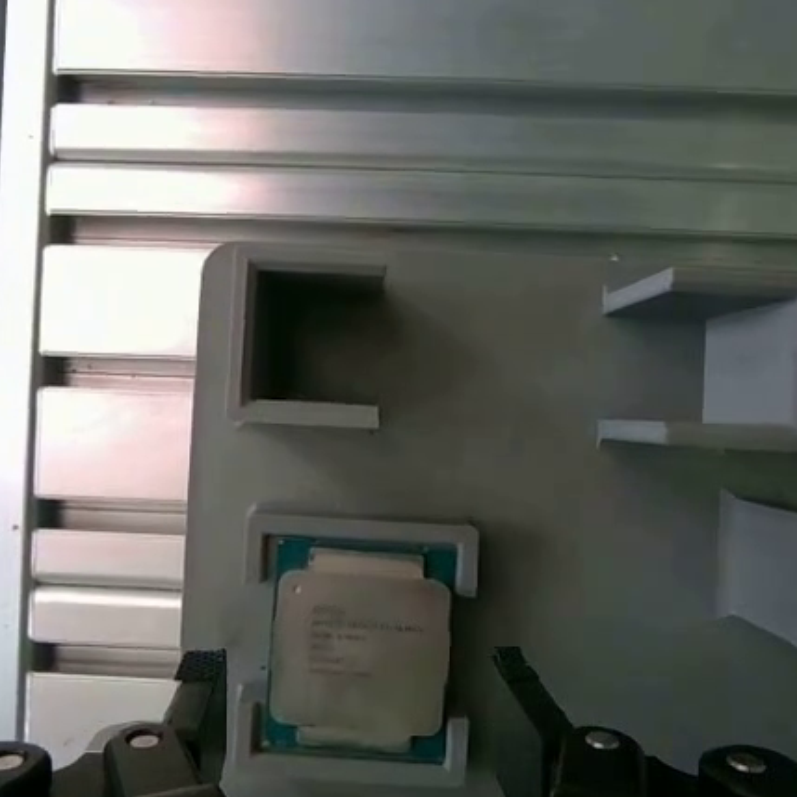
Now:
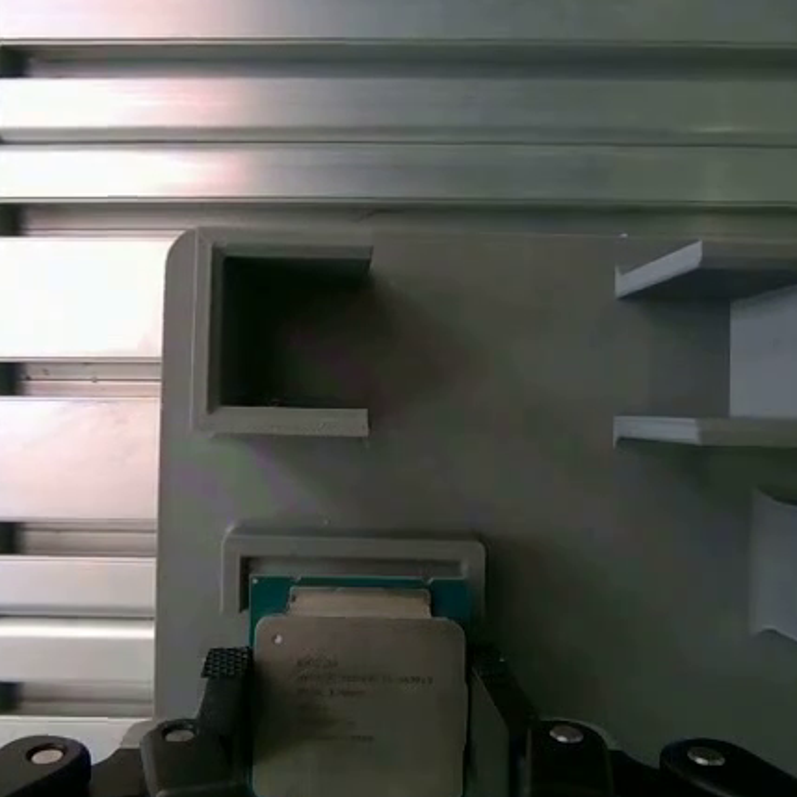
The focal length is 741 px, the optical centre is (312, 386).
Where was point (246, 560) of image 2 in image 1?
[266, 536]
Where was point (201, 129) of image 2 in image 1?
[237, 153]
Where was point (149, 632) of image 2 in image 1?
[176, 602]
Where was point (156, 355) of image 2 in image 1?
[192, 354]
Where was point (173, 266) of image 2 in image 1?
[209, 275]
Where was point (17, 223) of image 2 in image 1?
[70, 233]
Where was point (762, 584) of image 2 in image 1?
[728, 574]
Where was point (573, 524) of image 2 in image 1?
[559, 516]
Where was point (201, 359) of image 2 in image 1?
[238, 358]
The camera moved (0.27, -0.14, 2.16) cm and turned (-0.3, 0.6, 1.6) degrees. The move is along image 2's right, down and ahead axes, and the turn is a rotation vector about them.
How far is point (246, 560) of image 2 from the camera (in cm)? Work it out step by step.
Same point in image 1: (266, 536)
Lens distortion: small
With the camera's turn undone = (266, 536) rotated by (0.3, -0.6, -1.6) degrees = (262, 533)
Shift in y = 533 - 560 = -27 px
Pixels from centre = 533 - 386 = 147 px
Depth = (focal length * move down - pixels from centre * move ahead) / shift = (741 * (-0.14) - 147 * 2.16) / (-27) = (-103.74 - 317.52) / (-27) = -421.26 / (-27) = 15.6 cm
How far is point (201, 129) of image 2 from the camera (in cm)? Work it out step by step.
Same point in image 1: (237, 153)
Lens distortion: small
With the camera's turn undone = (237, 153) rotated by (0.3, -0.6, -1.6) degrees = (222, 151)
Shift in y = 151 - 129 = 22 px
Pixels from centre = 151 - 386 = -235 px
Depth = (focal length * move down - pixels from centre * move ahead) / shift = (741 * (-0.14) - (-235) * 2.16) / 22 = (-103.74 - (-507.6)) / 22 = 403.86 / 22 = 18.4 cm
